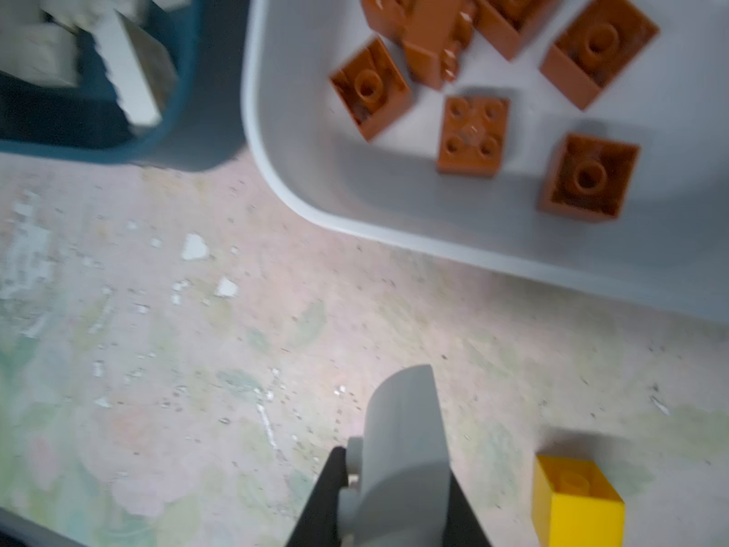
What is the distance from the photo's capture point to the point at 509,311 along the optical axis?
0.172 meters

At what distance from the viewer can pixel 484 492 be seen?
0.589 ft

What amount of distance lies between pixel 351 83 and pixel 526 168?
104 millimetres

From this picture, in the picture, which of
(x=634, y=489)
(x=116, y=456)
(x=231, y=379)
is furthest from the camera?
(x=116, y=456)

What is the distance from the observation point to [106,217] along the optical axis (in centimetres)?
24.0

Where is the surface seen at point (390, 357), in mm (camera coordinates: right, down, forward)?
(17, 49, 190)

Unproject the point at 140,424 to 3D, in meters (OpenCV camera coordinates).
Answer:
(-0.170, 0.108, 0.242)

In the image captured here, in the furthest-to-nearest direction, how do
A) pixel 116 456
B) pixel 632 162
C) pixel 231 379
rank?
pixel 116 456 → pixel 231 379 → pixel 632 162

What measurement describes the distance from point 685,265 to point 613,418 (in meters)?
0.084

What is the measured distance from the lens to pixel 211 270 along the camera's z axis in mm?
220

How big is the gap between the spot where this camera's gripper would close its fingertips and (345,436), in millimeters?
118

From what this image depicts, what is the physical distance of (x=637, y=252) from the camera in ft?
0.500

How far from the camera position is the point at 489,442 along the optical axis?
17.8cm

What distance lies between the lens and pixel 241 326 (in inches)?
8.50

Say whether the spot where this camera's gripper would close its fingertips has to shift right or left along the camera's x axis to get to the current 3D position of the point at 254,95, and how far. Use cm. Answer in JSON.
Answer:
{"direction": "left", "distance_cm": 4.9}

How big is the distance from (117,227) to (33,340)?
4.85 inches

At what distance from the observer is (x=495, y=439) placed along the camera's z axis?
6.95 inches

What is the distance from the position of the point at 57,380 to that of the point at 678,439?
0.430 metres

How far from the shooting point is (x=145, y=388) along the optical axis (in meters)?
0.239

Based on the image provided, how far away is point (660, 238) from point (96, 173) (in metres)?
0.362

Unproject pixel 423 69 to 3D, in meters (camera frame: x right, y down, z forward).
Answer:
(0.032, -0.099, 0.163)

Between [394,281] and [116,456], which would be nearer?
[394,281]

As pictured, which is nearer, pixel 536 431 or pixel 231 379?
pixel 536 431

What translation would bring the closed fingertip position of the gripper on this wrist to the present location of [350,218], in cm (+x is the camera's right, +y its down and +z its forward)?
(-1.0, -7.5, 3.4)

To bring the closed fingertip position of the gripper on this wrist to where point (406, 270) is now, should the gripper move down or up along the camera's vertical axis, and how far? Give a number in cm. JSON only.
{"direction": "up", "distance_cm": 5.5}

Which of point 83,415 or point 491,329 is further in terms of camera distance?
point 83,415

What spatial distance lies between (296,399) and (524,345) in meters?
0.148
